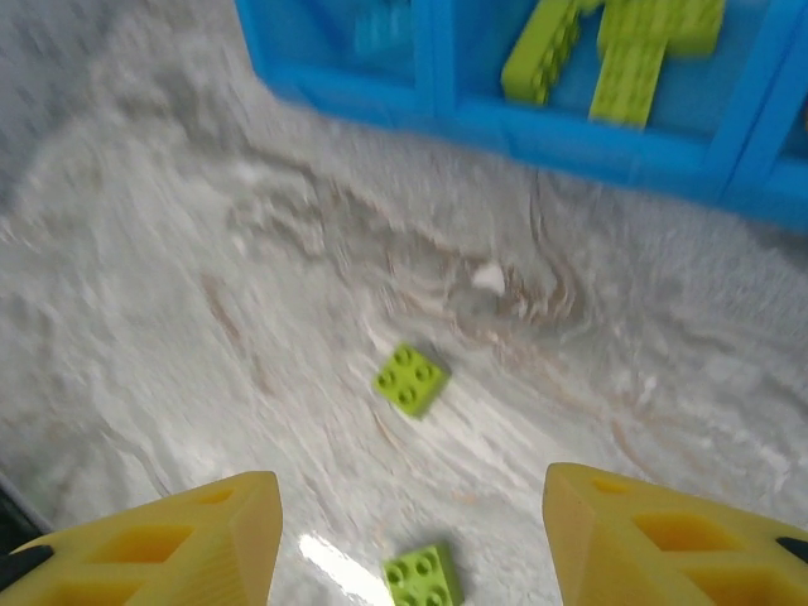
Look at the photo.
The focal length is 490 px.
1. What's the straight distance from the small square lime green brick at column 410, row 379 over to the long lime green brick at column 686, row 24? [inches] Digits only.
10
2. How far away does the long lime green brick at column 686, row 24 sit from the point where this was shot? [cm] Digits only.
28
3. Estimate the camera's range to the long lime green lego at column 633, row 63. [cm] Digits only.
28
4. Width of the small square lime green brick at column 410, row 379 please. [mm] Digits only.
33
